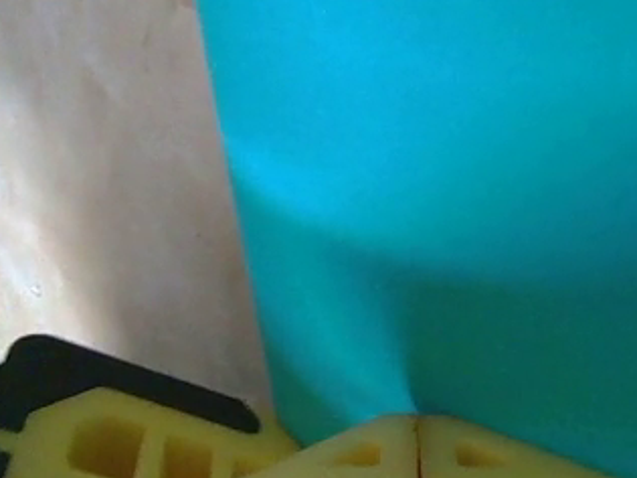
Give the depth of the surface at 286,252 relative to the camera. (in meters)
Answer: 0.100 m
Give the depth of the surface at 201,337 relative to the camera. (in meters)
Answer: 0.156 m
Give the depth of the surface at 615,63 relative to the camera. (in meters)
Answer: 0.060 m
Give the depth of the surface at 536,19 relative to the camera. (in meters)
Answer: 0.063 m
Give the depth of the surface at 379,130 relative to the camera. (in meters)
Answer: 0.079 m
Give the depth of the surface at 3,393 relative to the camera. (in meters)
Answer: 0.117 m
